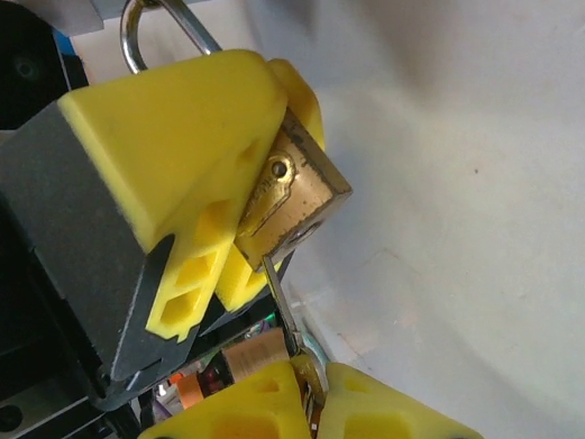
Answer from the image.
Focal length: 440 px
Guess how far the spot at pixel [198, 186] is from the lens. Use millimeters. 78 millimeters
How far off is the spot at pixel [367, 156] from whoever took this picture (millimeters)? 125 millimeters
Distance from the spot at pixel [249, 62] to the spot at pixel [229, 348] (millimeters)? 296 millimeters
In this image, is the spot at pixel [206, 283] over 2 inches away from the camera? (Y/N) Y
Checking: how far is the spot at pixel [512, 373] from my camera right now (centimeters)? 8.9 centimeters
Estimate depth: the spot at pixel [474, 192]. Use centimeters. 8.3 centimeters
